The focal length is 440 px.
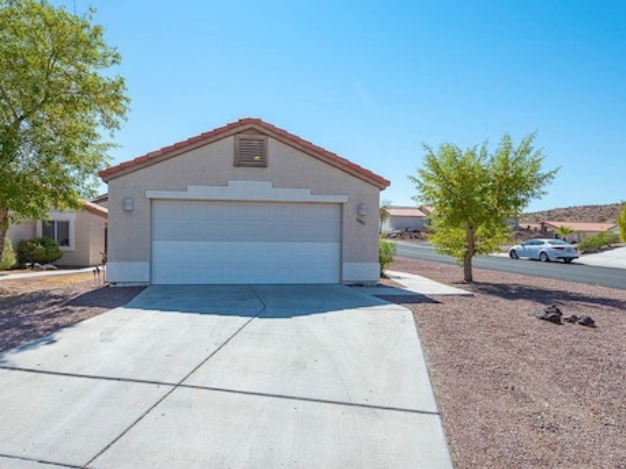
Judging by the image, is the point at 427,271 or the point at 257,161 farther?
the point at 427,271

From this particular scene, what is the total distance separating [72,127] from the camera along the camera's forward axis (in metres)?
11.3

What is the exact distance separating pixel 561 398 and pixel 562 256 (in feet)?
89.0

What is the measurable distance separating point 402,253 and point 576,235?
30.7 meters

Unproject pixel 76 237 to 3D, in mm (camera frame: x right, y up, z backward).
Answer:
(-10414, -132, -18648)

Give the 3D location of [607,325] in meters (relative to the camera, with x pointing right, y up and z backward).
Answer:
(5.45, -1.72, -8.60)

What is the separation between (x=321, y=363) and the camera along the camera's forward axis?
566cm

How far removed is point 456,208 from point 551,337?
8.05m

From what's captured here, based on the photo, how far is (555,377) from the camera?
18.0ft

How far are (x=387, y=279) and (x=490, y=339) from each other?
8.02 metres

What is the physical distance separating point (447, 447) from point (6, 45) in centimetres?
1202

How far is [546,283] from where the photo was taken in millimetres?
16457

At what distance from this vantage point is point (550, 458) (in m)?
3.61

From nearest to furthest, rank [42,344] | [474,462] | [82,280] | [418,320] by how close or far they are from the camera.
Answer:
[474,462], [42,344], [418,320], [82,280]

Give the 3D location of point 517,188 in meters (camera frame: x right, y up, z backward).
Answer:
(6.69, 1.48, -15.20)

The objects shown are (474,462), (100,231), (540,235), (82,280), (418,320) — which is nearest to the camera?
(474,462)

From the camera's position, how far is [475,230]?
15.8m

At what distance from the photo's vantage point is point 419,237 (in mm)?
60060

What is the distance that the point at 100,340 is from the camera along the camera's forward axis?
6.27m

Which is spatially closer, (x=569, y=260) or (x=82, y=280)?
(x=82, y=280)

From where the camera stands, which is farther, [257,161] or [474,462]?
[257,161]

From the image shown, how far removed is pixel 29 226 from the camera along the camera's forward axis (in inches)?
706

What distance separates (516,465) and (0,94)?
12.9 meters
